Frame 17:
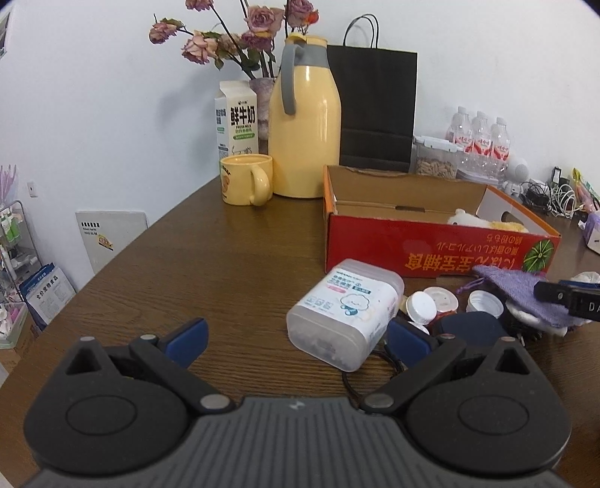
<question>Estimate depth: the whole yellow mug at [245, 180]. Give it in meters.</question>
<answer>0.461 m.</answer>
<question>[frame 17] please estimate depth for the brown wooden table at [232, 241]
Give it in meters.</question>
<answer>0.374 m.</answer>
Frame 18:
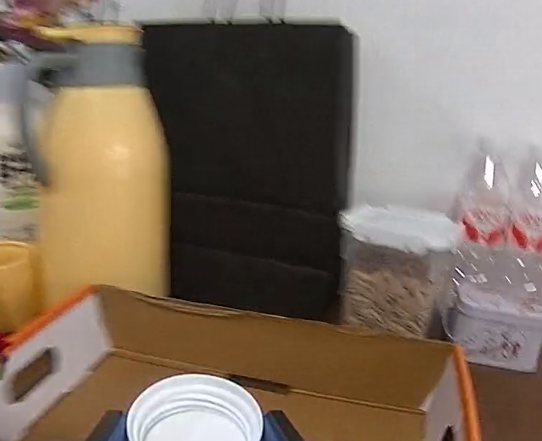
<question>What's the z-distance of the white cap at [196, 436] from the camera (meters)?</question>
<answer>0.136 m.</answer>
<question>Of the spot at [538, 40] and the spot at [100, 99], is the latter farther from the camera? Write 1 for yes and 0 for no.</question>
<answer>0</answer>
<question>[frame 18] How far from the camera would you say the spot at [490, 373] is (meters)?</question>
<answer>0.520 m.</answer>
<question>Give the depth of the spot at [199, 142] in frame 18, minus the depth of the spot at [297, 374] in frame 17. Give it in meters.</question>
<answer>0.420 m.</answer>
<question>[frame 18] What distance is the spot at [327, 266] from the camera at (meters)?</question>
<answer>0.589 m.</answer>
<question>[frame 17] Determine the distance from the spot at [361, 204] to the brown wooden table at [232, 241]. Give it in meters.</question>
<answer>0.245 m.</answer>
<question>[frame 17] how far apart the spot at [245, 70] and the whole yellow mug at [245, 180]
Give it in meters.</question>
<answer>0.296 m.</answer>
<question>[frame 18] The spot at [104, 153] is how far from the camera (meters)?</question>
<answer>0.493 m.</answer>
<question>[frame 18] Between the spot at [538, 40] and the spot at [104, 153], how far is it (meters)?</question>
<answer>0.512 m.</answer>
